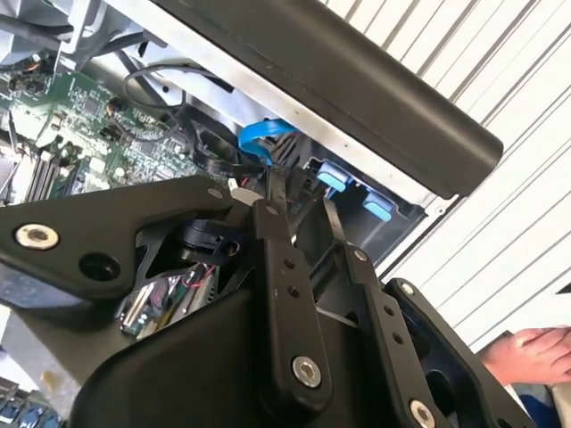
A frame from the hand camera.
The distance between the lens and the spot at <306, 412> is 0.060m.
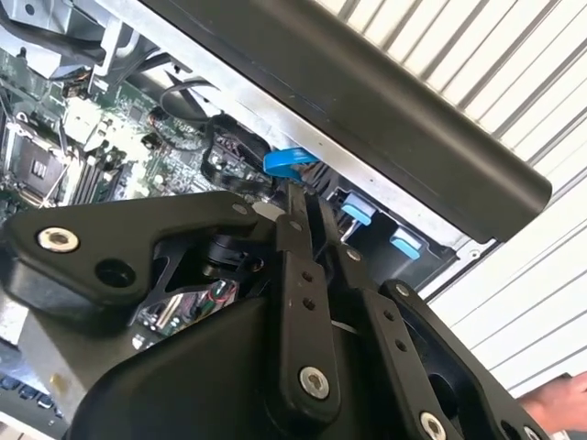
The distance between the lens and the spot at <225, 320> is 0.079m.
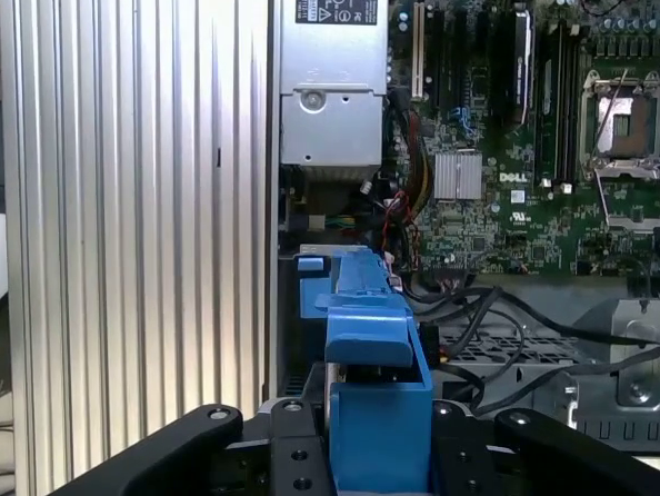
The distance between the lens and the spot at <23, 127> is 0.432m.
